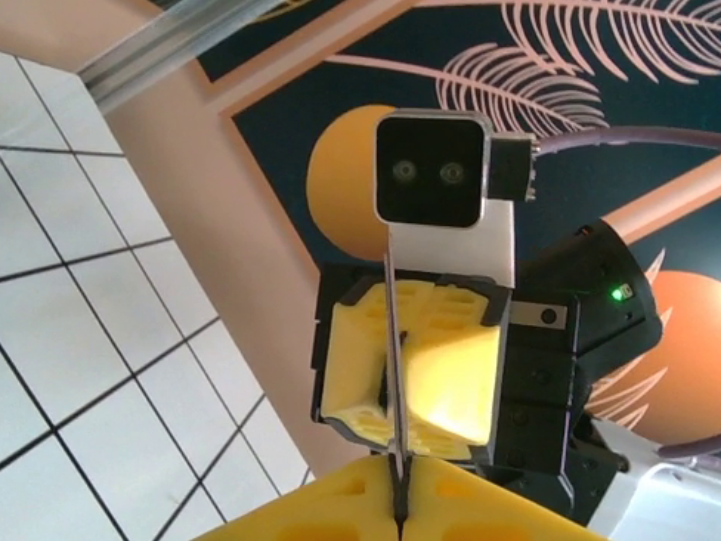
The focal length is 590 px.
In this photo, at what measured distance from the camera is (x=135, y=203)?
24.07 inches

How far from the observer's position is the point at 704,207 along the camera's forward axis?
63.8 centimetres

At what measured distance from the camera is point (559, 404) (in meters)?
0.215

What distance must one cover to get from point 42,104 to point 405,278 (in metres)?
0.468

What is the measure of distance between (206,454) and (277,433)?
0.489ft

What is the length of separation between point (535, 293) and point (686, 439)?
0.589m

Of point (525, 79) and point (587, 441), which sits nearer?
point (587, 441)

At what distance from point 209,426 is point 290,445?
151 mm

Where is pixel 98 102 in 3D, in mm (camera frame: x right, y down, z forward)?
(-298, -191, 680)

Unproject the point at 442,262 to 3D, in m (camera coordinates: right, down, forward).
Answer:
(0.032, -0.003, 0.227)

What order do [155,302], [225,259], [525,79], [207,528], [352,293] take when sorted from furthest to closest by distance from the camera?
[225,259] > [525,79] > [155,302] > [207,528] > [352,293]

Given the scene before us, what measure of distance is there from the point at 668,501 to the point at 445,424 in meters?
0.226

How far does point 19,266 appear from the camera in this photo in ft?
1.359

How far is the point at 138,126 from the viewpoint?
0.701m

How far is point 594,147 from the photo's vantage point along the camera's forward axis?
64.4cm

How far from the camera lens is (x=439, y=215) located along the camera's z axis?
222 mm

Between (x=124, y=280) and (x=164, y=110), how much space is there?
262 millimetres

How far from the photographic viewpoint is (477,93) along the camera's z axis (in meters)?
0.651

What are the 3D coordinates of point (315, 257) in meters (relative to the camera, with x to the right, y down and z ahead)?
(-0.053, -0.015, 0.702)

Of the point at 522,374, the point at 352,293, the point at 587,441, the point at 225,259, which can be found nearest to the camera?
the point at 352,293

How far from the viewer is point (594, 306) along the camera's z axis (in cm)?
26.8

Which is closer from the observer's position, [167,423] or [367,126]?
[167,423]
